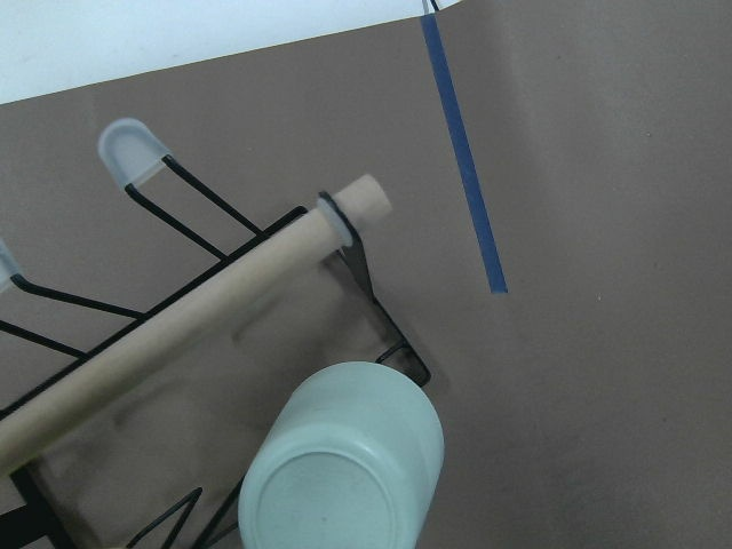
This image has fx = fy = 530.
Input: Is point (261, 428) at less than 0.7 meters from the camera?
Output: Yes.
Input: Estimate the distance that separates point (492, 229) and point (575, 294).
Output: 0.065 meters.
Input: Point (12, 394) from point (261, 428), distance?
Output: 0.156 meters.
Input: What's the depth of point (12, 394) in this frame?
Output: 0.326 meters.
Input: What depth would a depth sensor at the camera report for point (309, 103)?
Output: 0.353 meters.
Input: What's the camera depth reading for point (492, 229)?
Output: 0.338 meters.
Input: Please tell me the depth of point (575, 294) as seen from the camera.
Output: 0.331 meters.
Input: Please report the distance between the lens and point (604, 453).
Output: 0.316 meters.
